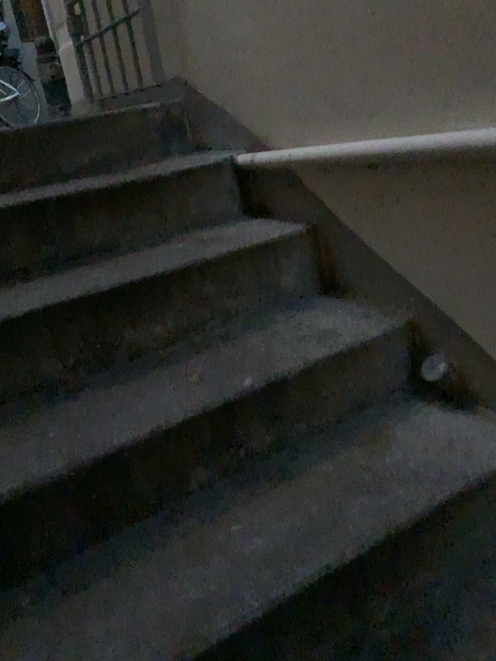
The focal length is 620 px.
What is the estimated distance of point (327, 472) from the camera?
3.90 feet

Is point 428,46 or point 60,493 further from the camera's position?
point 428,46

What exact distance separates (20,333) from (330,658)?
835 mm

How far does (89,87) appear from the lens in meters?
2.61

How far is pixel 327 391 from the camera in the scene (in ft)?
4.27

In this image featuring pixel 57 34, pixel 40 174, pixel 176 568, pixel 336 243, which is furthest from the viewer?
pixel 57 34

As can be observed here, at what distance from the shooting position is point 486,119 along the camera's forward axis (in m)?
1.06

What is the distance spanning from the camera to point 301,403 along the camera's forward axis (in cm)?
127

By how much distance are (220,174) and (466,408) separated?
0.94 m

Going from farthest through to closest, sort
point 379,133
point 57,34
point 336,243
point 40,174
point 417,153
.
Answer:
point 57,34 > point 40,174 > point 336,243 > point 379,133 > point 417,153

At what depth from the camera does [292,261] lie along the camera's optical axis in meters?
1.58

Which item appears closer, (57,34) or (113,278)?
(113,278)

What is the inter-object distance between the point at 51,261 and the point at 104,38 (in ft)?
4.20

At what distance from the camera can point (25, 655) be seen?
2.91 ft

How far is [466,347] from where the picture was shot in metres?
1.31

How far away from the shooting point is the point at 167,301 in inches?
55.8

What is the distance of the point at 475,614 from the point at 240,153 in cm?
123

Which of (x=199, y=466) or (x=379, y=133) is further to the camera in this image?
(x=379, y=133)

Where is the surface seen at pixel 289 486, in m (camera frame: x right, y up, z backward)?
(0.08, -0.29, -1.16)

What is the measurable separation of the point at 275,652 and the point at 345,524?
226 mm

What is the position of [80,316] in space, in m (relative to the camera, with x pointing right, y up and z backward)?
(-0.36, 0.03, -1.32)

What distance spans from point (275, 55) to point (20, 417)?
104 centimetres

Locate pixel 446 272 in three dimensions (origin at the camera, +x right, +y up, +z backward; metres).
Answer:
(0.41, 0.12, -1.28)
